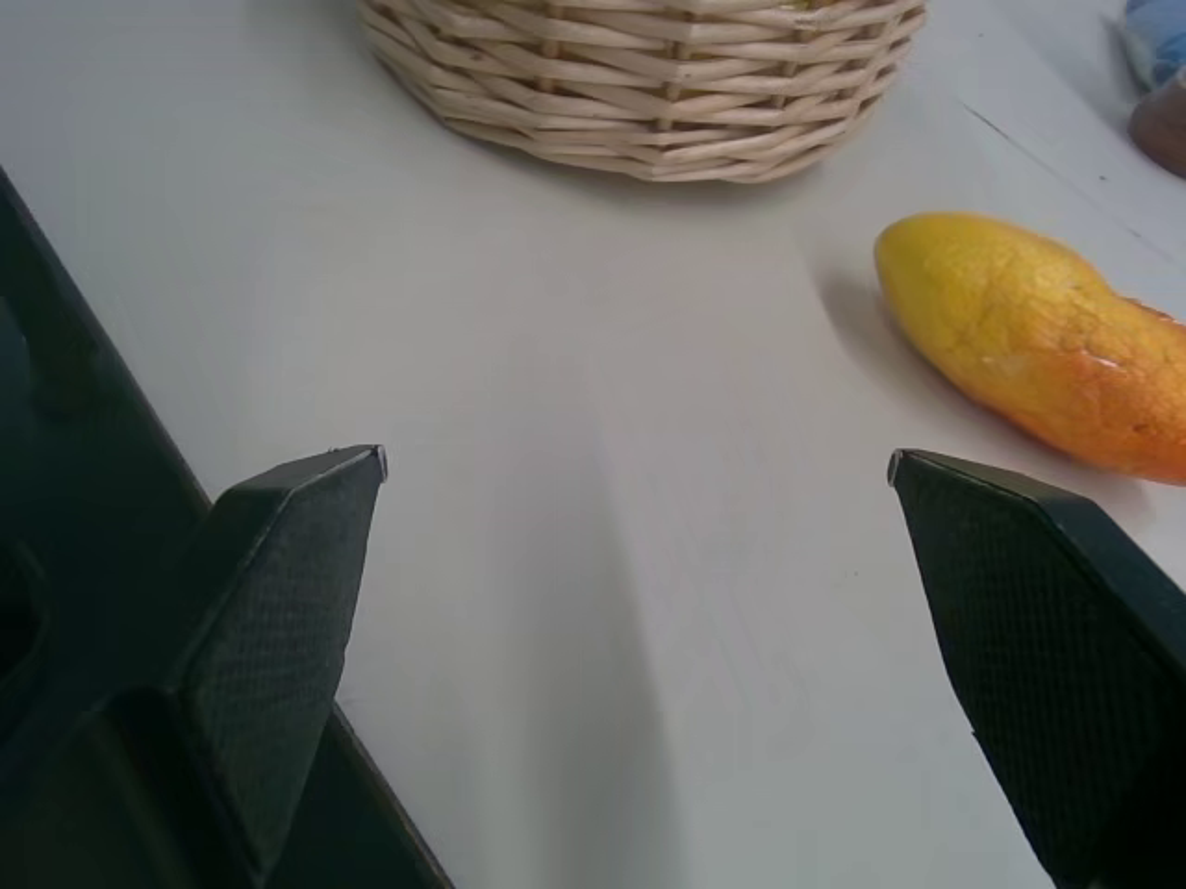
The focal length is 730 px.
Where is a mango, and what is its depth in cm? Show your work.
Location: (1003, 306)
Edge pixels: (1000, 413), (1089, 265)
Size in the image = sqrt((1089 - 1000)^2 + (413 - 265)^2) = 173 px
Physical size: about 4.5 cm
Distance = focal length * physical size / size in the image = 730 * 4.5 / 173 = 19.0 cm
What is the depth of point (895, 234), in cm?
21.5
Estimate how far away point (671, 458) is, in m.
0.190
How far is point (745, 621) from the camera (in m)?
0.169
